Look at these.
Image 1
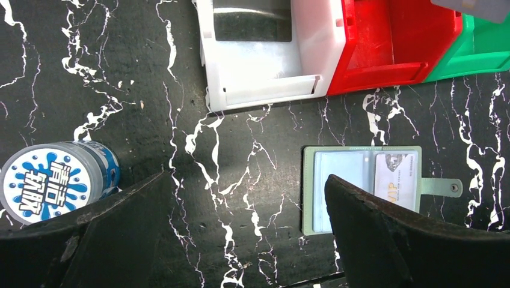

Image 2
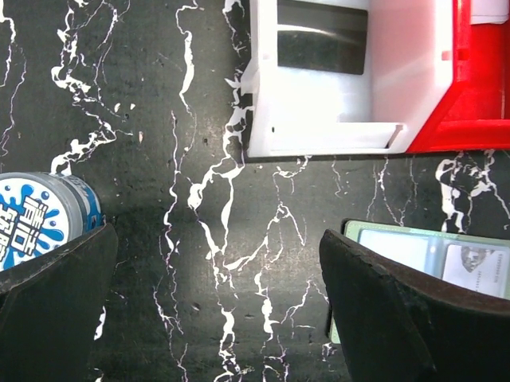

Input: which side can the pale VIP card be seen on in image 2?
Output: Right
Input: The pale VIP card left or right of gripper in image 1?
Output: Right
